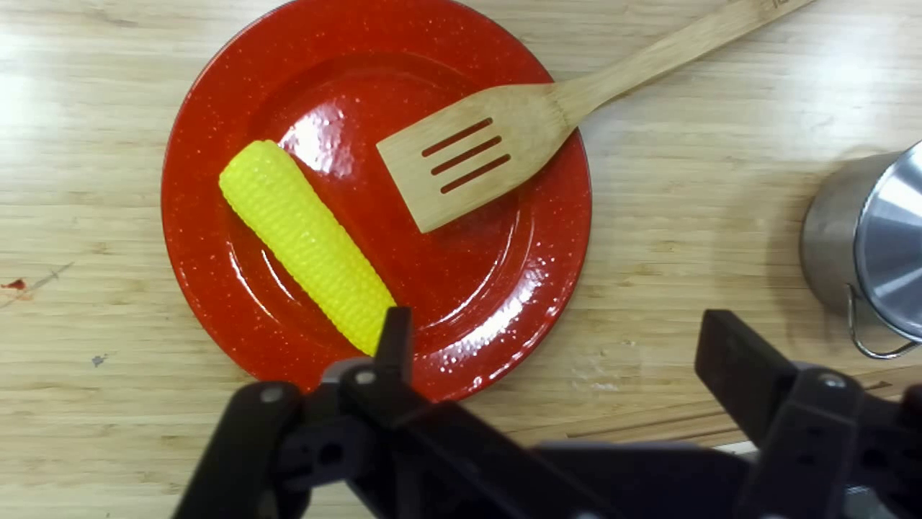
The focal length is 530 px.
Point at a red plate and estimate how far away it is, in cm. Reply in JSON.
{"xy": [198, 238], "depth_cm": 31.4}
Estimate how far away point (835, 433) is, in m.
0.091
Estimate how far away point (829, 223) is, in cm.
32.1
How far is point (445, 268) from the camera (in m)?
0.338
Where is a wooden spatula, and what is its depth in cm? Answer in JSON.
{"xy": [533, 130], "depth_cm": 30.5}
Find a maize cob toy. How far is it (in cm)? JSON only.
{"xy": [310, 249], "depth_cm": 29.4}
